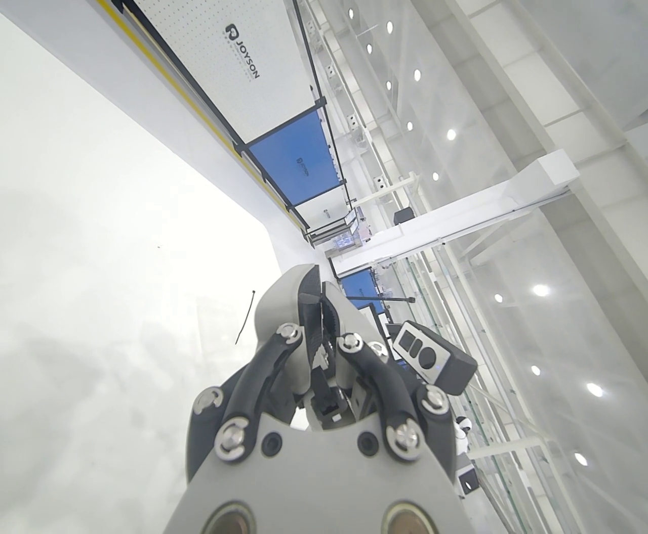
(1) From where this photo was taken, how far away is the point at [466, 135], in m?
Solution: 3.110 m
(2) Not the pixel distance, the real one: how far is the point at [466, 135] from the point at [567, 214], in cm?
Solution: 158.6 cm
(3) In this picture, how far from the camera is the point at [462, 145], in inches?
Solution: 126.2 in
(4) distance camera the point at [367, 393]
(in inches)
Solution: 3.0 in
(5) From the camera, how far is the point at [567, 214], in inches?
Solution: 92.6 in
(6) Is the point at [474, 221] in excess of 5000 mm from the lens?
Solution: no
